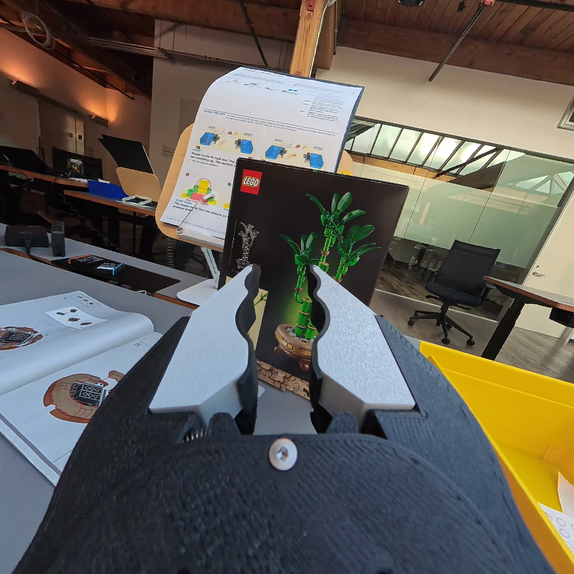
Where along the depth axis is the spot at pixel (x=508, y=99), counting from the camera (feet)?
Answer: 10.2
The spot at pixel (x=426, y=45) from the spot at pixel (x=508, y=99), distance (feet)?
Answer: 4.2
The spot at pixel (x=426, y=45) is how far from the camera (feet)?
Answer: 10.2
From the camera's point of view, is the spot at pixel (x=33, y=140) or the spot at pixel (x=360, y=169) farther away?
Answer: spot at pixel (x=33, y=140)
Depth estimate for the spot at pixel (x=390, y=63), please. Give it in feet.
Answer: 10.6
